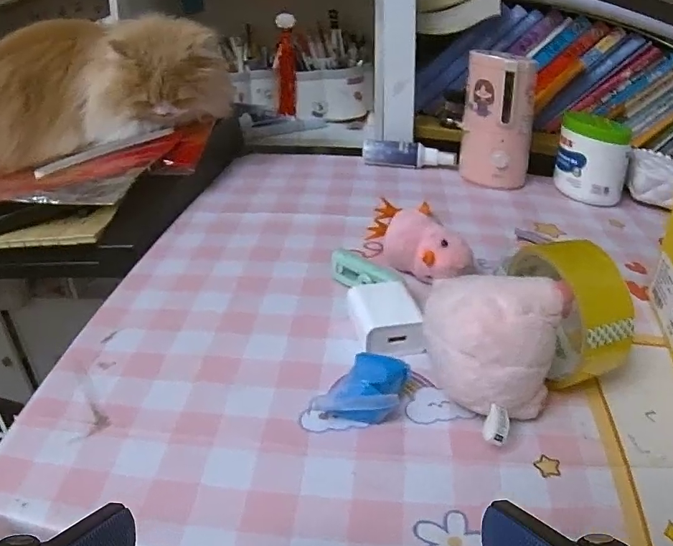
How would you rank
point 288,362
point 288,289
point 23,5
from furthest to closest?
point 23,5, point 288,289, point 288,362

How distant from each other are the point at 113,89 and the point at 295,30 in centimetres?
45.8

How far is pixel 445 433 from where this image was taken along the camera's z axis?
0.985 feet

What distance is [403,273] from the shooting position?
45.7 cm

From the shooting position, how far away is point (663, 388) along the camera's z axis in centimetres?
33.5

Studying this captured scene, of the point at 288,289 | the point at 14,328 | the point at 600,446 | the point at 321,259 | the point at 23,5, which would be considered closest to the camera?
the point at 600,446

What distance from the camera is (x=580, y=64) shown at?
27.92 inches

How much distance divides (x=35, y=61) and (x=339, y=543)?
0.667 meters

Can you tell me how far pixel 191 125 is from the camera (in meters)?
0.655

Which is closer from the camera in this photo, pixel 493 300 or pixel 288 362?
pixel 493 300

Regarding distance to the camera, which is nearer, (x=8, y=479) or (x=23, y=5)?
(x=8, y=479)

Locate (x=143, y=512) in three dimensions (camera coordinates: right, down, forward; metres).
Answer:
(-0.101, 0.122, 0.246)

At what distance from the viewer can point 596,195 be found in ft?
2.042

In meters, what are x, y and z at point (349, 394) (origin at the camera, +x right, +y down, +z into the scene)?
(0.008, 0.069, 0.300)

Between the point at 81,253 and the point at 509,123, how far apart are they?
0.502 m

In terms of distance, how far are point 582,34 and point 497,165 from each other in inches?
11.59

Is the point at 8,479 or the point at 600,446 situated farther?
the point at 600,446

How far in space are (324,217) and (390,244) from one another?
0.132 meters

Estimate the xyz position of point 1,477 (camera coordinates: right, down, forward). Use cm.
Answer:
(-20.2, 11.4, 26.0)

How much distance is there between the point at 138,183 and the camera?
22.78 inches

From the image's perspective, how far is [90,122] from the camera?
58.9cm

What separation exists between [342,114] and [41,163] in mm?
499

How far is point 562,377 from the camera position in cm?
31.3
